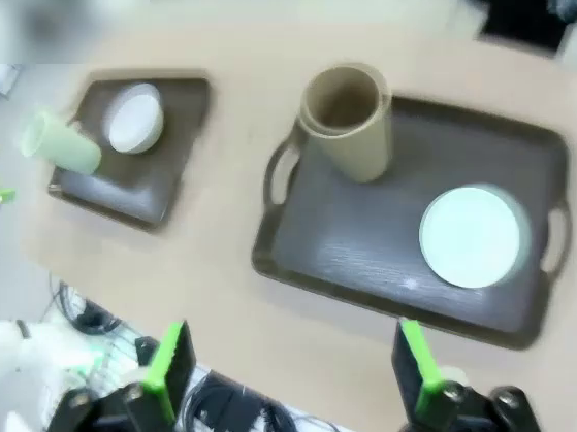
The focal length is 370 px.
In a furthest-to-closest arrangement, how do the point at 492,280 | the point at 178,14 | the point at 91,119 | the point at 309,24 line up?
the point at 178,14
the point at 91,119
the point at 309,24
the point at 492,280

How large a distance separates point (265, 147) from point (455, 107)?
284 millimetres

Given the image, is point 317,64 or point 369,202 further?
point 317,64

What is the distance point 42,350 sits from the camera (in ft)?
2.18

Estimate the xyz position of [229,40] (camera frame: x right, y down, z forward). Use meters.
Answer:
(-0.111, -0.333, 0.652)

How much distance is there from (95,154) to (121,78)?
18.1 cm

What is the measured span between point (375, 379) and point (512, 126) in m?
0.38

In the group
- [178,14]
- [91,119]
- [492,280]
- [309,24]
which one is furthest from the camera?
[178,14]

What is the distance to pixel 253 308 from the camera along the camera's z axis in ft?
1.68

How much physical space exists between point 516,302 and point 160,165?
0.59 m

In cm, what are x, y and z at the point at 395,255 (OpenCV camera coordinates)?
(13.6, 4.9, 46.0)

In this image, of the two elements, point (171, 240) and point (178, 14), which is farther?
point (178, 14)

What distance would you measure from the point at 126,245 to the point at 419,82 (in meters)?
0.55

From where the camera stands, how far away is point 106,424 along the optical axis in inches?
3.28

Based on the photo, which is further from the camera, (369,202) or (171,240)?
(171,240)

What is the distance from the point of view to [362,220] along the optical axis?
1.594 ft

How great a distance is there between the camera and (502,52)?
1.567ft

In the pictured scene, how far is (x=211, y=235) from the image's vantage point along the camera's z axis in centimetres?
56.3

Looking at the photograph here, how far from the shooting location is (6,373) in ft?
1.85

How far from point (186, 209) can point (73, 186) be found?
31.0 cm

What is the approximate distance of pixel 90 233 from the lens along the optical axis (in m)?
0.66

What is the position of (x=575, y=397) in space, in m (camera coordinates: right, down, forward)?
(0.367, 0.227, 0.335)

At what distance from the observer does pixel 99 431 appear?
83 mm
